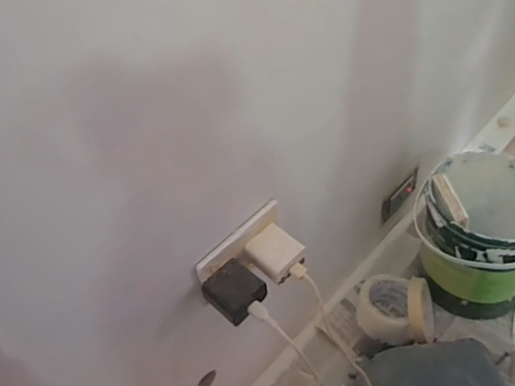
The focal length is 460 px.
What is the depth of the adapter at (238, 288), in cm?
48.5
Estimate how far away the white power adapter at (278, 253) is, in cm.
51.3
